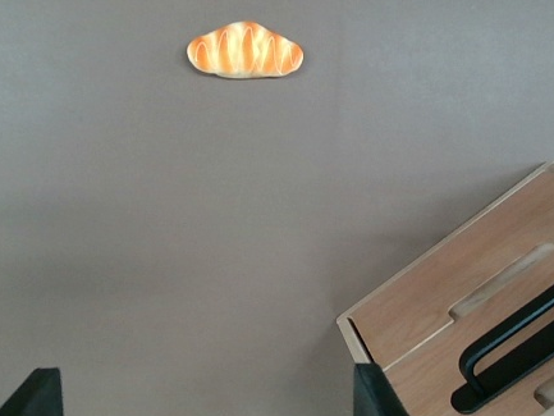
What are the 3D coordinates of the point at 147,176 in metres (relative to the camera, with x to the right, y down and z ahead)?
(-0.160, -0.040, 0.605)

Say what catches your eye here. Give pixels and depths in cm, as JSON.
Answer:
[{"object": "top drawer", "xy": [495, 295], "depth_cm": 47.9}]

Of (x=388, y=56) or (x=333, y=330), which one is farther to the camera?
(x=333, y=330)

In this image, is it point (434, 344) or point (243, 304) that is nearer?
point (434, 344)

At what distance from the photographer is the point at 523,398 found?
377 millimetres

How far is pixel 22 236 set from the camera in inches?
23.89

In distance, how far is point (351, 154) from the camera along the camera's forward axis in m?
0.616

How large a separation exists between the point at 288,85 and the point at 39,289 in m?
0.408

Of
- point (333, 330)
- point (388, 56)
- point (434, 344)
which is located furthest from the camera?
point (333, 330)

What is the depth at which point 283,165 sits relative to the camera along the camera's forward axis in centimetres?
61.3

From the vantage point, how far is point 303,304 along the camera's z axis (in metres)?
0.643

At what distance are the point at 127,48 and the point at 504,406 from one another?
523 mm

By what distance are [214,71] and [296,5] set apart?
0.411ft

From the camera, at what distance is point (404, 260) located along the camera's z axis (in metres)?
0.641

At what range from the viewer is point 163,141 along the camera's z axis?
59.9cm

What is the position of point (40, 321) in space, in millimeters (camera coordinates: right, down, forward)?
(-307, 148, 626)

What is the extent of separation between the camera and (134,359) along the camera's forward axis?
642 mm

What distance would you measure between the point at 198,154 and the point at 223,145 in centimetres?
3.2
